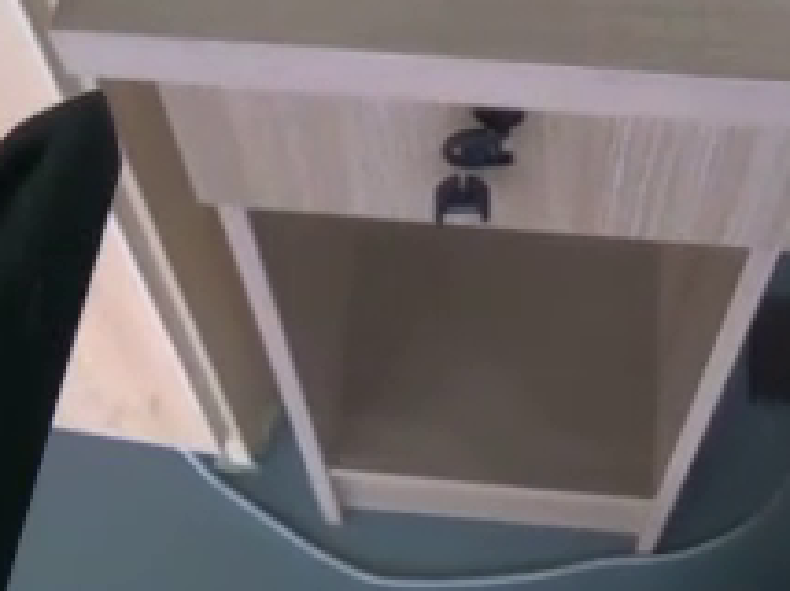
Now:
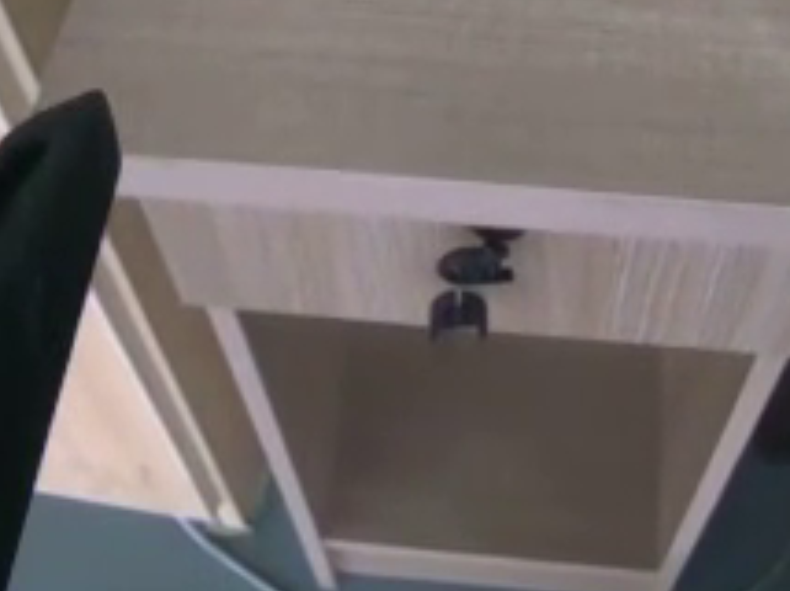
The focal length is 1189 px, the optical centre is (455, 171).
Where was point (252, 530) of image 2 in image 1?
[259, 466]
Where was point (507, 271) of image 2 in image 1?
[508, 154]
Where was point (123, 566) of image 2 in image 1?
[134, 502]
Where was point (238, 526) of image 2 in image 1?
[244, 462]
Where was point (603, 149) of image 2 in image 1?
[599, 32]
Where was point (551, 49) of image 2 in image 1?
out of view
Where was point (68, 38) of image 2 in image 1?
out of view
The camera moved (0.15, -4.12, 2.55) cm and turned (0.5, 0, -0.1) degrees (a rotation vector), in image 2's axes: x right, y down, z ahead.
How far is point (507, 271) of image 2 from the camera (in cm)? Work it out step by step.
In image 1: (508, 154)
Lens distortion: small
Corrected for the turn = (508, 154) rotated by (-0.5, 0, 0.1) degrees = (508, 164)
Parallax in y = 164 - 271 = -107 px
Pixels from centre = 164 - 171 = -7 px
Depth = (focal length · move down - pixels from centre · move ahead) / parallax = (1189 · (-4.12) - (-7) · 2.55) / (-107) = (-4898.68 - (-17.85)) / (-107) = -4880.83 / (-107) = 45.6 cm
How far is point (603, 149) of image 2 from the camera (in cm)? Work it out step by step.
In image 1: (599, 32)
Lens distortion: small
Corrected for the turn = (599, 32) rotated by (-0.5, 0, 0.1) degrees = (599, 43)
Parallax in y = 43 - 149 = -106 px
Pixels from centre = 43 - 171 = -128 px
Depth = (focal length · move down - pixels from centre · move ahead) / parallax = (1189 · (-4.12) - (-128) · 2.55) / (-106) = (-4898.68 - (-326.4)) / (-106) = -4572.28 / (-106) = 43.1 cm
